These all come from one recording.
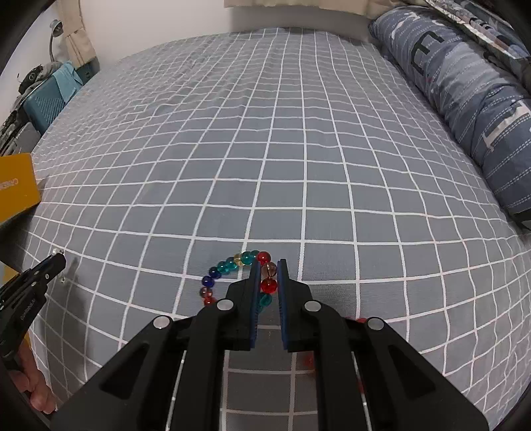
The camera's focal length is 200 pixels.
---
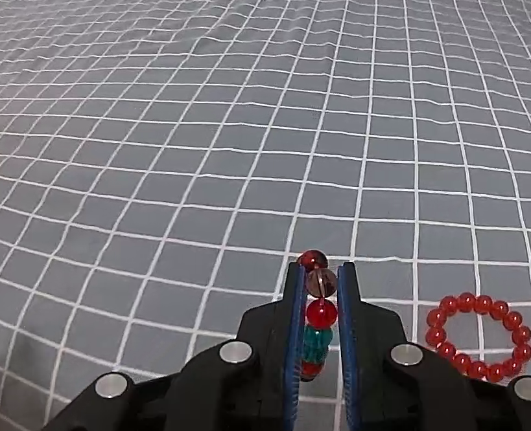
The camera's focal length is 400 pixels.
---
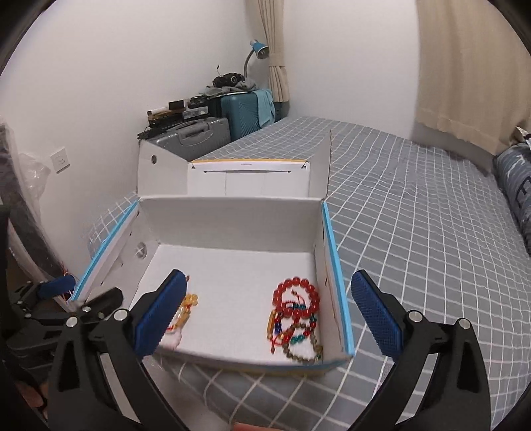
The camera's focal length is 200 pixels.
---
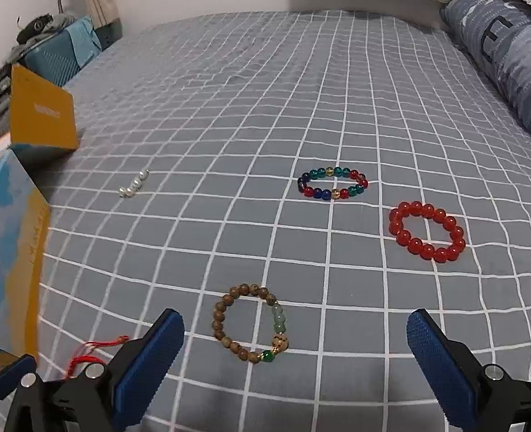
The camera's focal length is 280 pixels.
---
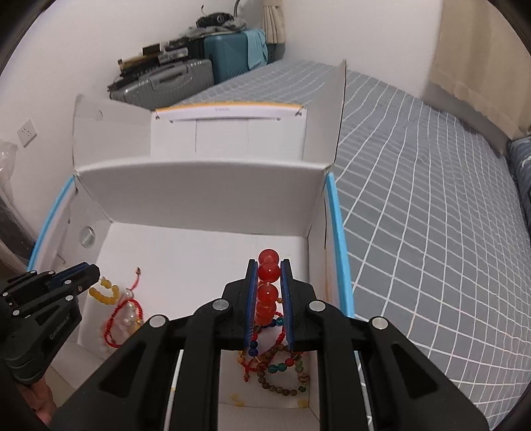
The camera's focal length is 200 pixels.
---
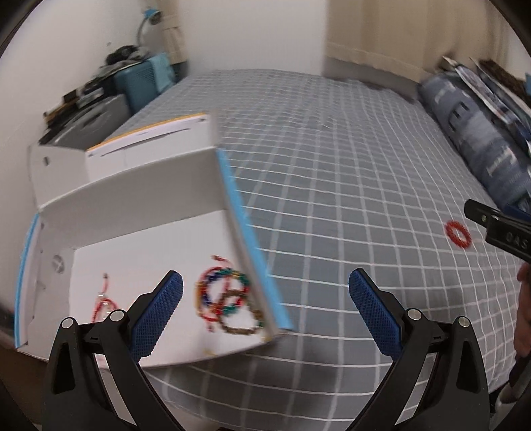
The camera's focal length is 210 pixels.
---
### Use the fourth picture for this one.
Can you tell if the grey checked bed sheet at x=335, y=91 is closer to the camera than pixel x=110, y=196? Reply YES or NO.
NO

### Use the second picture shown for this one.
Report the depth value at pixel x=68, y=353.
around 261 millimeters

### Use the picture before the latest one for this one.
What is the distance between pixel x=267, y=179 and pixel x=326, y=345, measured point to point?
around 162 millimeters

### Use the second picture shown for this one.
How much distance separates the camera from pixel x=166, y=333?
around 269 millimeters

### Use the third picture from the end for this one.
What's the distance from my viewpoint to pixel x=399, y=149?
around 333 millimeters

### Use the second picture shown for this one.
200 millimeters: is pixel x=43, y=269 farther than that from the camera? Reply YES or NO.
YES

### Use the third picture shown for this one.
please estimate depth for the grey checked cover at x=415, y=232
around 424 millimeters

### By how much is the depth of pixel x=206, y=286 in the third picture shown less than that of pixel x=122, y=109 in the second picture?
122 millimeters

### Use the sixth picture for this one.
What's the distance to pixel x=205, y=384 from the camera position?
around 169 millimeters

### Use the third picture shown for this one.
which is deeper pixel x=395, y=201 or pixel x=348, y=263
pixel x=395, y=201

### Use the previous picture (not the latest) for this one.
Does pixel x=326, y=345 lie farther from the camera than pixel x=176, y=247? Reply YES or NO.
NO

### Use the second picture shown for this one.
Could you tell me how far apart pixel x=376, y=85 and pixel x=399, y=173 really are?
around 155 millimeters

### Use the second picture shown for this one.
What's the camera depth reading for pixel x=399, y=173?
around 350 millimeters

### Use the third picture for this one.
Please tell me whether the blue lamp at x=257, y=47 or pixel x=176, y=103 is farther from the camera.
the blue lamp at x=257, y=47

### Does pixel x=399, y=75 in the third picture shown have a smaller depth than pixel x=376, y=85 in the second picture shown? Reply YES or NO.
NO

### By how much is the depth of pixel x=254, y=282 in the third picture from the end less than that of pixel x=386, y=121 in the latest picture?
468 millimeters

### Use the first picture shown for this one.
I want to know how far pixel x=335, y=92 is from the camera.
around 363 millimeters

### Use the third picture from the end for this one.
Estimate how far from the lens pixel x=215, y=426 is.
around 150 millimeters

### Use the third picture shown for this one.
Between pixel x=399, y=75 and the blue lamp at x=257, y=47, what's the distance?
around 890 millimeters

